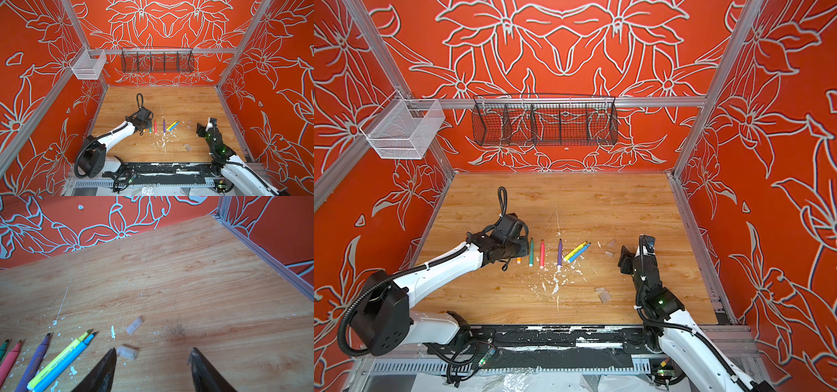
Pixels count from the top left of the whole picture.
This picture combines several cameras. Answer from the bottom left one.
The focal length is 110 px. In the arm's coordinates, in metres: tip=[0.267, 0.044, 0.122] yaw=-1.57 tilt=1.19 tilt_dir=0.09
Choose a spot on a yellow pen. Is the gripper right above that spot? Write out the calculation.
Yellow pen: at (59, 359)
Spot straight below the gripper: (168, 371)
Gap right in the image ≈ -0.204 m
Gap up in the image ≈ 0.023 m
Image right, in the arm's axes = (cos(yaw), sin(yaw)) = (cos(-1.57), sin(-1.57)) = (0.001, -1.000)
Image up, in the arm's axes = (-sin(yaw), cos(yaw)) = (1.000, 0.001)
Move = gap right × image right + gap up × image up = -0.204 × (0.001, -1.000) + 0.023 × (1.000, 0.001) = (0.023, 0.204) m
Target = tip + move = (0.267, 0.044) + (0.023, 0.204) = (0.290, 0.248) m
Length of the move = √(0.023² + 0.204²) = 0.205 m
Lined up (within 0.02 m)? 0.205 ≥ 0.02, so no
